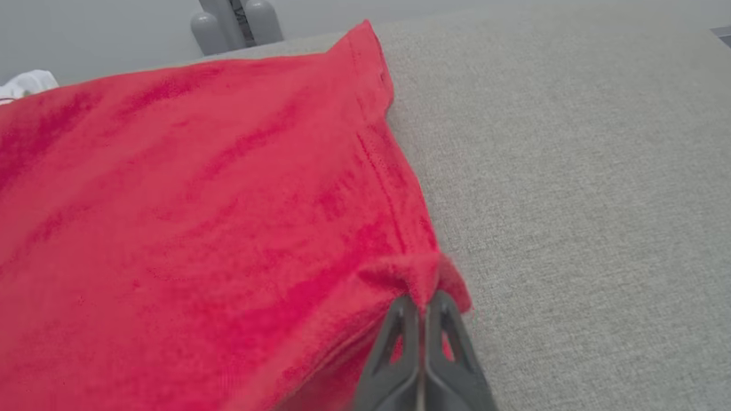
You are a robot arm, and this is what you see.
the spot at pixel column 649, row 289 distance to camera (centimetres)	17
distance the spot at pixel column 98, row 166 to the spot at pixel column 206, row 19 (centimetres)	47
depth reading for the spot at pixel column 98, row 166 (centimetres)	24
the spot at pixel column 594, row 363 distance to camera (centimetres)	16
the spot at pixel column 722, row 290 distance to camera (centimetres)	17
the spot at pixel column 472, row 35 depth (centimetres)	31
camera depth of the spot at pixel column 206, row 19 (centimetres)	65
